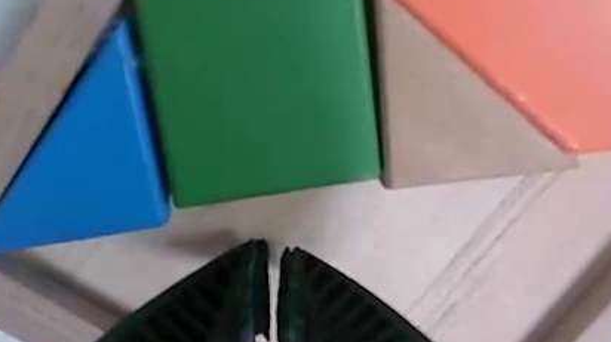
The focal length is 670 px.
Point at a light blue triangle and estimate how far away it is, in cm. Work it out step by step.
Position in the image: (76, 168)
Edge pixels: (44, 136), (168, 216)
Span in the image = √((168 - 44)² + (216 - 136)²) = 148 px
Actual span ≈ 2.5 cm
Distance from the camera = focal length × actual span / span in the image = 670 × 2.5 / 148 = 11.3 cm
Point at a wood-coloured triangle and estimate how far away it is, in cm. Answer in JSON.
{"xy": [447, 117], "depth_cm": 11.5}
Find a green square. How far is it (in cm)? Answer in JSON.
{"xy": [257, 79], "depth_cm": 11.1}
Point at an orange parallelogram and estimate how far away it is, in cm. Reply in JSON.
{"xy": [558, 49], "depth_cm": 11.4}
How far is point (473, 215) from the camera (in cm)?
12.9
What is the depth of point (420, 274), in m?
0.132
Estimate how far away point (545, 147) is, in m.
0.117
